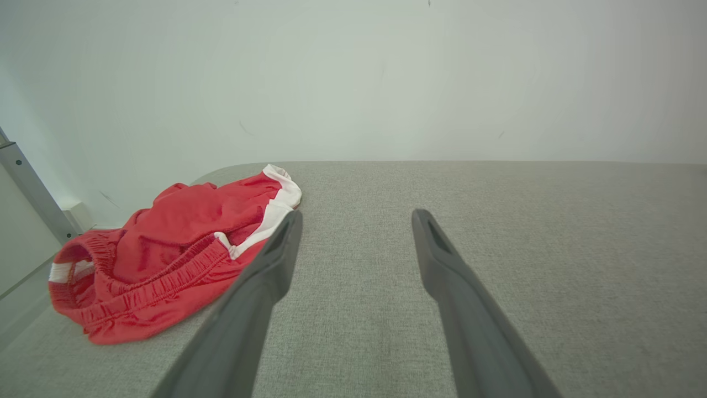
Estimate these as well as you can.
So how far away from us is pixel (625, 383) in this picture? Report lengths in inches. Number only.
6.4
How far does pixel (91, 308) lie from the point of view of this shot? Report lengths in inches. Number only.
8.1
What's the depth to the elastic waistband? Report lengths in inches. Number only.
8.8
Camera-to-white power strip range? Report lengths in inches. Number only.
no white power strip in view
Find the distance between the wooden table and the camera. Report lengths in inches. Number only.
not found
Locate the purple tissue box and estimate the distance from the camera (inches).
not visible
